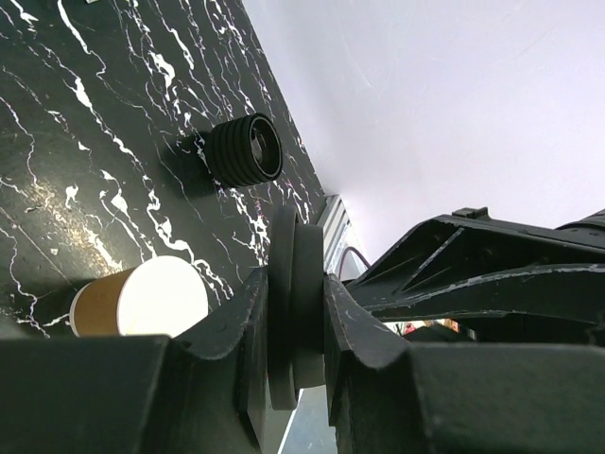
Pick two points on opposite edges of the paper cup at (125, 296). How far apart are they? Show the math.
Actual span ≈ 11.3 cm
Edges: (76, 296), (206, 296)
Apparent span = 206 - 76 = 130 px
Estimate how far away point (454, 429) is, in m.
0.03
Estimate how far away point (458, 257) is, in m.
0.17
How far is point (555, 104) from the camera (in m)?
0.62
